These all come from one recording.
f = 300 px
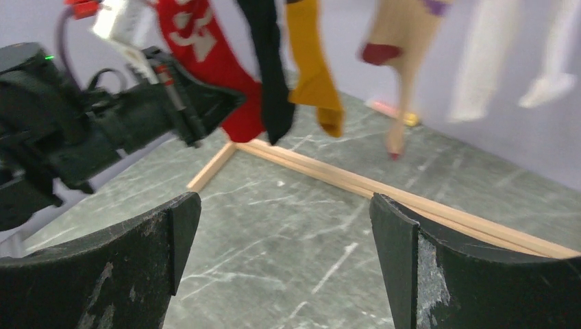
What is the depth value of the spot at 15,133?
roughly 23.3 cm
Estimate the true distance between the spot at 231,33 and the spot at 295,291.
roughly 61.1 cm
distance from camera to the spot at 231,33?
roughly 73.1 cm
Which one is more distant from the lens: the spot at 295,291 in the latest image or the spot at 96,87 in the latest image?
the spot at 295,291 in the latest image
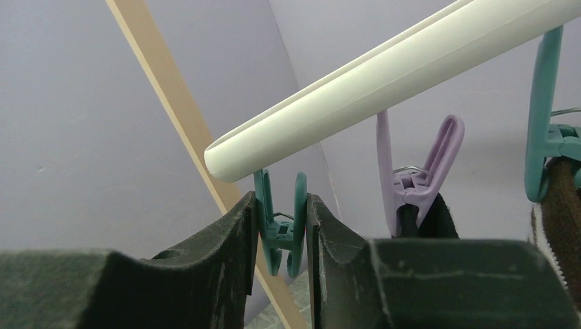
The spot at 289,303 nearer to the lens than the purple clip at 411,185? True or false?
false
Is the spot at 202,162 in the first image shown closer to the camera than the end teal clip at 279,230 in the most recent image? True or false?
false
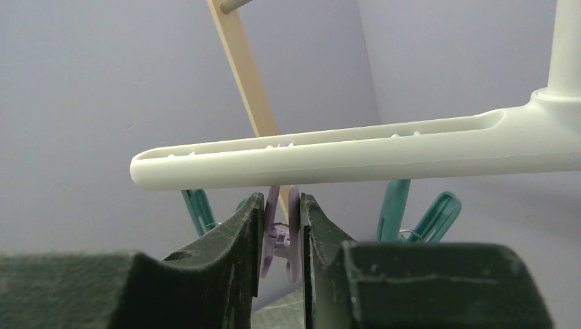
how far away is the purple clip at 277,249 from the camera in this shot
roughly 14.4 cm
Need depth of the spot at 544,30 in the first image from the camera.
roughly 35.7 cm
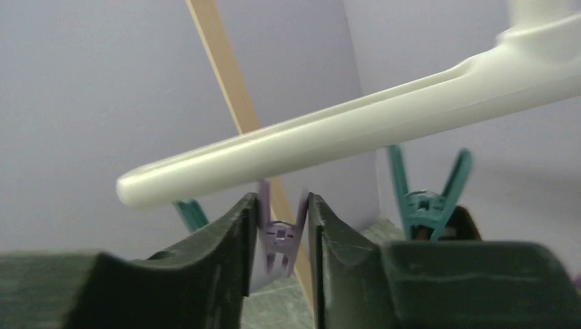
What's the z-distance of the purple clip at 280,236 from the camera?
roughly 13.9 cm
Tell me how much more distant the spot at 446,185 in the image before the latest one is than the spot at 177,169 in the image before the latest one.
roughly 39.0 cm
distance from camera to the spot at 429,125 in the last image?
roughly 10.4 cm
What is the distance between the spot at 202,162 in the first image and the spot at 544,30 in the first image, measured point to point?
roughly 59.7 cm
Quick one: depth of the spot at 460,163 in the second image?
roughly 41.6 cm
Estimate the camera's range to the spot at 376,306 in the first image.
roughly 39.2 cm
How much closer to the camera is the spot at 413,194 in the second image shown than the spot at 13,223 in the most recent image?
33.9 cm
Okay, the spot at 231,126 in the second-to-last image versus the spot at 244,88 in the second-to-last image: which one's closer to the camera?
the spot at 244,88 in the second-to-last image
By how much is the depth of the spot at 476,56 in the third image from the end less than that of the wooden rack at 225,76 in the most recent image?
22.7 cm
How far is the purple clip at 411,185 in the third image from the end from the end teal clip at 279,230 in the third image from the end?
roughly 6.4 cm
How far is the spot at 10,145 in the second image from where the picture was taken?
roughly 35.7 cm
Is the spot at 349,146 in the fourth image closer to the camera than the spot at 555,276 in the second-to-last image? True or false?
true
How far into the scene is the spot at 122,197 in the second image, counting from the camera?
roughly 43.3 cm
